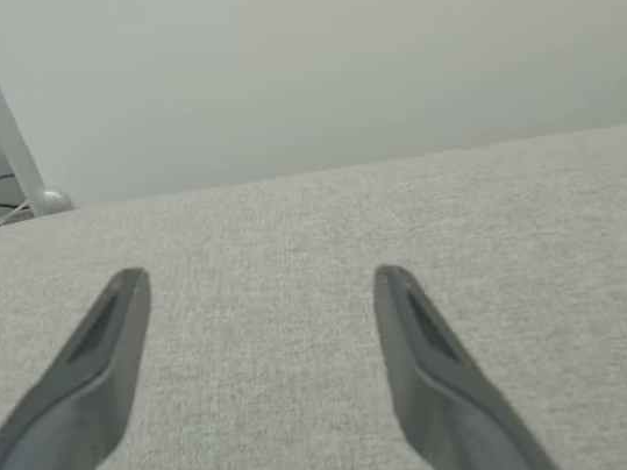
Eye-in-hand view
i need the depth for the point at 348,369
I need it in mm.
206 mm
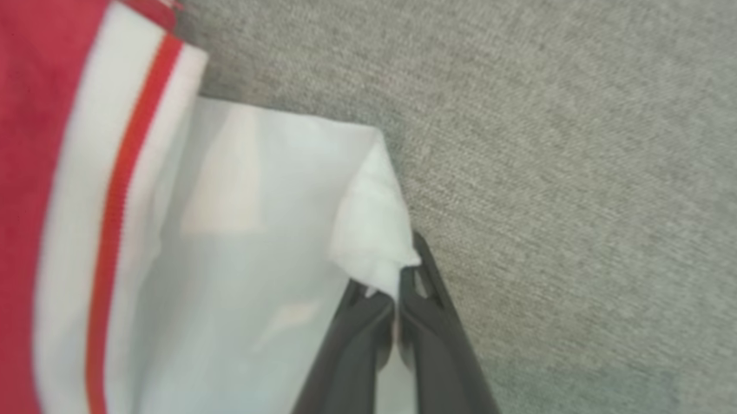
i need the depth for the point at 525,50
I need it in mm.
104 mm
